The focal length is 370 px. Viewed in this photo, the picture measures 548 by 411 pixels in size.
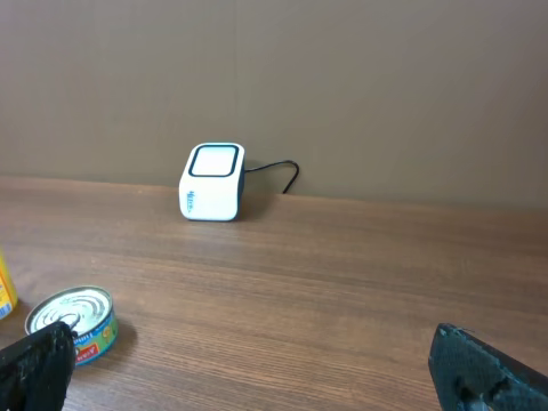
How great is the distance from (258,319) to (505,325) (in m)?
0.232

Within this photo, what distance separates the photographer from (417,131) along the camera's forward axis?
22.91 inches

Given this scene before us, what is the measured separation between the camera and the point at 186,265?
0.450 m

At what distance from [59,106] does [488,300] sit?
2.460 feet

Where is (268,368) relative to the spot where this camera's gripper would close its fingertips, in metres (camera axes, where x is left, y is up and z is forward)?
(-0.001, -0.102, 0.216)

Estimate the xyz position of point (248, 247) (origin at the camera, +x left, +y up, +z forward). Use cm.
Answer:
(3.5, -5.5, 48.9)

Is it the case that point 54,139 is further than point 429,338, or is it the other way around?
point 54,139

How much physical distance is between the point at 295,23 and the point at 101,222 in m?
0.421

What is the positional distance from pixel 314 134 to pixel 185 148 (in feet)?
0.771

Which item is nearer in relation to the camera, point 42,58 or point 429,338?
point 429,338

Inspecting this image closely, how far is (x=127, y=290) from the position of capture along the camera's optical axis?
1.331 ft

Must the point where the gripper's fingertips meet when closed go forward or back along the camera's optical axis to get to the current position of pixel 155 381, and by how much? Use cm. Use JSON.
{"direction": "forward", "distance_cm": 20.2}

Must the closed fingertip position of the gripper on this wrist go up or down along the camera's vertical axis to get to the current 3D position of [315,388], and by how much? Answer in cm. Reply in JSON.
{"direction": "down", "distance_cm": 11.0}

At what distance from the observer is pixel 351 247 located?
1.599ft

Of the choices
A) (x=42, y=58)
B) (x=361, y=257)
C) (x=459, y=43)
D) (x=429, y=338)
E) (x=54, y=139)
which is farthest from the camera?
(x=54, y=139)

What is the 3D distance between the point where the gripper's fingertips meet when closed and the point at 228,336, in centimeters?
26.7

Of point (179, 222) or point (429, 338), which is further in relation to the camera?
point (179, 222)

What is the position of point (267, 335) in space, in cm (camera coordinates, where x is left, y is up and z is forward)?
(0.6, -12.1, 34.6)

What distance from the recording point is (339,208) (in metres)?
0.591

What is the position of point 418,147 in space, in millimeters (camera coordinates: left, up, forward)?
(-225, 90, 592)

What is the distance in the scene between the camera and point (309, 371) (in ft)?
1.013

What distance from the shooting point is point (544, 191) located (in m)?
0.583

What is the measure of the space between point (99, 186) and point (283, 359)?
536 millimetres

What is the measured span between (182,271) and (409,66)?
42.7 cm

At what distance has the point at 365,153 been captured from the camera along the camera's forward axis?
2.003ft

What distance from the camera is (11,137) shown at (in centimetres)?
73.1

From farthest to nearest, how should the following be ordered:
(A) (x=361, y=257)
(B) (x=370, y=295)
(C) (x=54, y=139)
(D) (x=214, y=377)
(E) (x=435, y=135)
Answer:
(C) (x=54, y=139) → (E) (x=435, y=135) → (A) (x=361, y=257) → (B) (x=370, y=295) → (D) (x=214, y=377)
